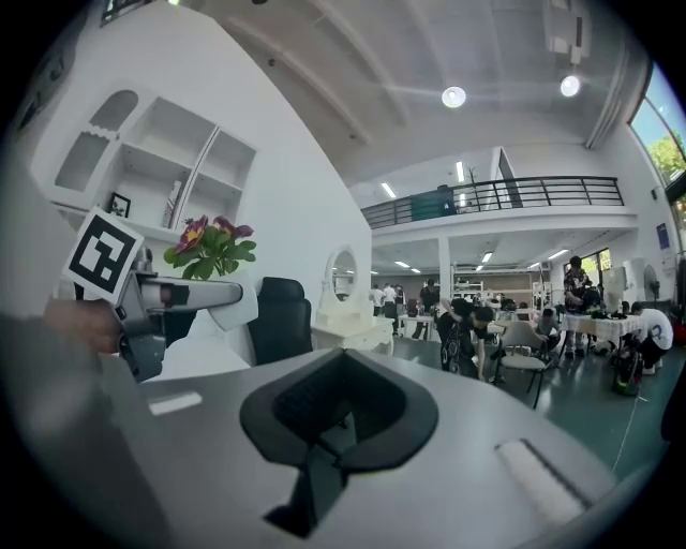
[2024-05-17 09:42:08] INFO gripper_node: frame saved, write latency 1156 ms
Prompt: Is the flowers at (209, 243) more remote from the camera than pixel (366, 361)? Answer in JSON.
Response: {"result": true}

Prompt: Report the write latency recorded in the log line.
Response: The write latency recorded is 1156 ms.

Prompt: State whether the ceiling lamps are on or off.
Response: They are on.

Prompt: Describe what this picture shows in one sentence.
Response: A fisheye view from a gripper shows a large, high-ceilinged room with white shelving and purple-red flowers on the left, and people working around tables in the background on the right.

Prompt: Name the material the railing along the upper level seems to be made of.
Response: Dark metal

